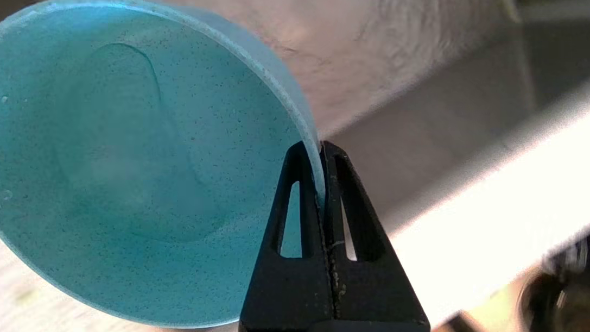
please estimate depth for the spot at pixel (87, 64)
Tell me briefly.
The camera is 13.3 centimeters from the spot at pixel (87, 64).
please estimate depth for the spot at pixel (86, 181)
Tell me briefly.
The camera is 15.0 centimeters from the spot at pixel (86, 181).
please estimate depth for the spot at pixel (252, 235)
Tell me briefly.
The camera is 16.6 centimeters from the spot at pixel (252, 235).
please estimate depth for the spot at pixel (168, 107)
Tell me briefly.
The camera is 15.2 centimeters from the spot at pixel (168, 107).
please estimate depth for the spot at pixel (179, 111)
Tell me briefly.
The camera is 15.3 centimeters from the spot at pixel (179, 111).
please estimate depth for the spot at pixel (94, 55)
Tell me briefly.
The camera is 13.2 centimeters from the spot at pixel (94, 55).
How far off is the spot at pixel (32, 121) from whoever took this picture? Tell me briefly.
The spot at pixel (32, 121) sits about 12.7 centimeters away.
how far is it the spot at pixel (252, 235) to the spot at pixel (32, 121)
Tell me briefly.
Somewhere around 10.1 centimeters.
